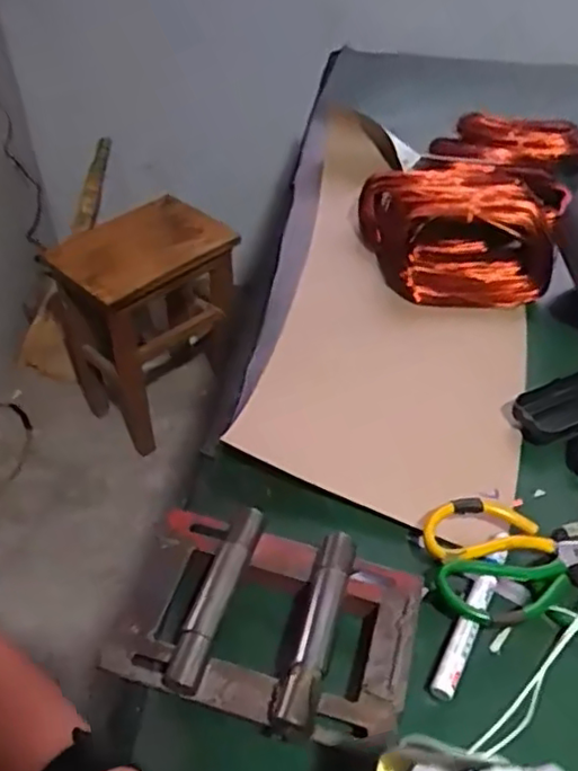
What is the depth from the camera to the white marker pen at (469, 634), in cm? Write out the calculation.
Edges: (494, 553), (437, 700)
Real size parallel to the image plane ≈ 11.2 cm
Apparent size = √((494 − 437)² + (700 − 553)²) = 158 px
Focal length ≈ 700 px
Depth = focal length × real size ÷ apparent size = 700 × 11.2 ÷ 158 = 49.6 cm
